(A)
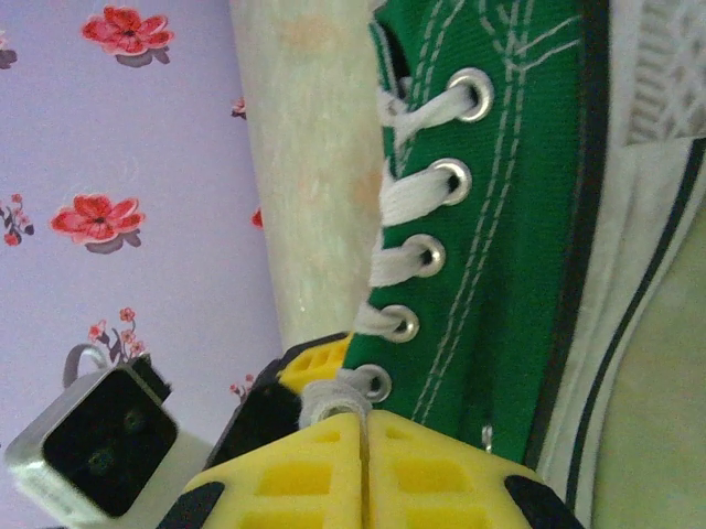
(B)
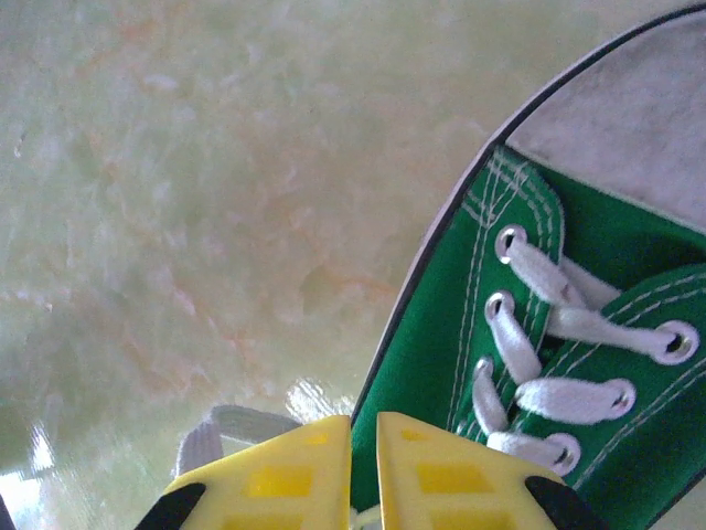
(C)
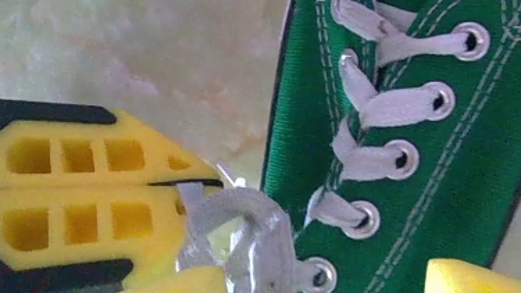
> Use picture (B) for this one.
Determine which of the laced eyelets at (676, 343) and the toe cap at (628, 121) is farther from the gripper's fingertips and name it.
The toe cap
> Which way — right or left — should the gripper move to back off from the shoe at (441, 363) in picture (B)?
Left
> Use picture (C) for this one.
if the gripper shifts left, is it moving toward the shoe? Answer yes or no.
No
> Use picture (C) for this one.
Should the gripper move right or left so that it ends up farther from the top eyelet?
Left
